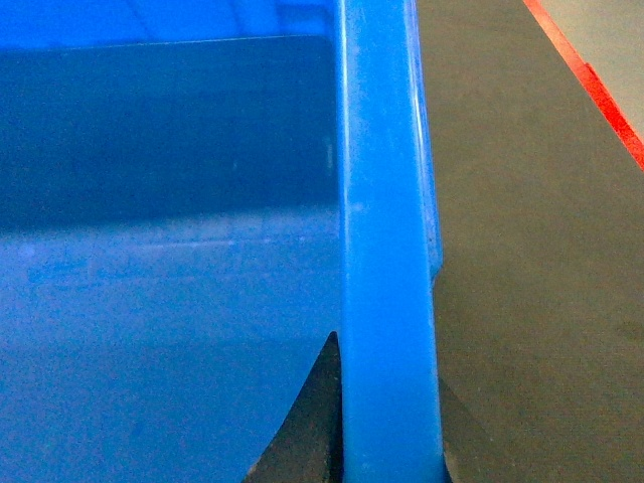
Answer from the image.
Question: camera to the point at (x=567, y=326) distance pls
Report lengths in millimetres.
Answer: The camera is 368 millimetres from the point at (x=567, y=326).

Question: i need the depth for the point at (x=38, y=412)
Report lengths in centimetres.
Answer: It's roughly 21.7 centimetres from the lens.

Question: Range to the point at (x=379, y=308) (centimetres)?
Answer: That's 6.7 centimetres.

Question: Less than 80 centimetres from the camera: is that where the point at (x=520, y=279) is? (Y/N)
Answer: Y

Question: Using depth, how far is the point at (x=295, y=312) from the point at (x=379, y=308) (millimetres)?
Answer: It's about 161 millimetres.

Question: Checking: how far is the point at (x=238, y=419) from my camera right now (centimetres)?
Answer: Looks like 20.8 centimetres.

